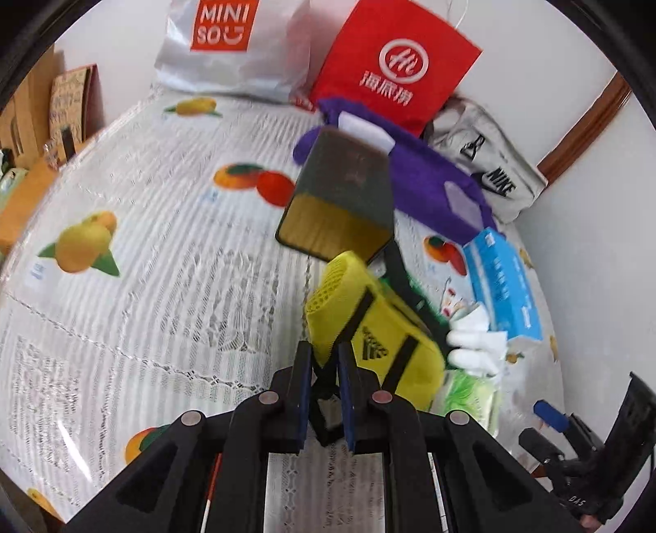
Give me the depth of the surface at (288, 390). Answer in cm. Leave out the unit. 8.3
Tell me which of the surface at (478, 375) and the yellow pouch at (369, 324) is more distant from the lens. surface at (478, 375)
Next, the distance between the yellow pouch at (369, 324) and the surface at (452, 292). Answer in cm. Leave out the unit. 17.7
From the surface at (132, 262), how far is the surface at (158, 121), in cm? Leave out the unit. 21.4
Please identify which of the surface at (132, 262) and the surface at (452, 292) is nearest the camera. surface at (132, 262)
